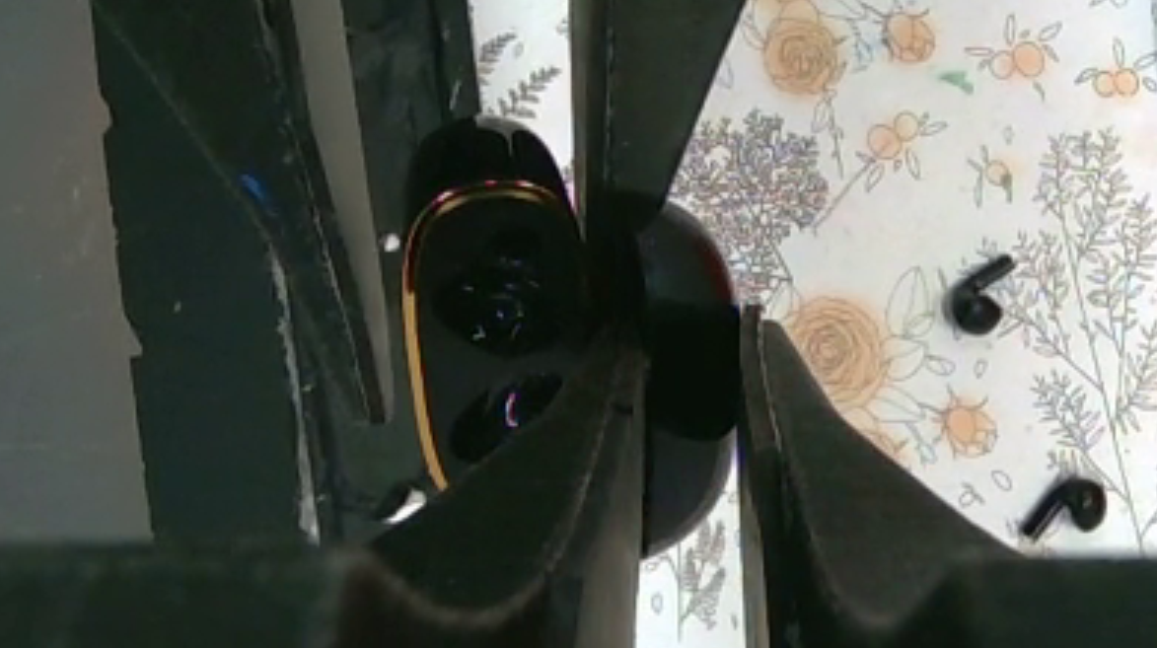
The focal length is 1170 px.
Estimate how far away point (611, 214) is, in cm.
14.8
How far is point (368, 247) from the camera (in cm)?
15.6
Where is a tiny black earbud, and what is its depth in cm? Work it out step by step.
Pixel: (1081, 498)
Opposite edges: (1031, 512), (1104, 500)
Size in the image = sqrt((1104 - 1031)^2 + (512 - 500)^2) = 74 px
Physical size: about 2.5 cm
Depth = focal length * physical size / size in the image = 1170 * 2.5 / 74 = 39.5 cm
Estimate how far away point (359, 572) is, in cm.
3.8
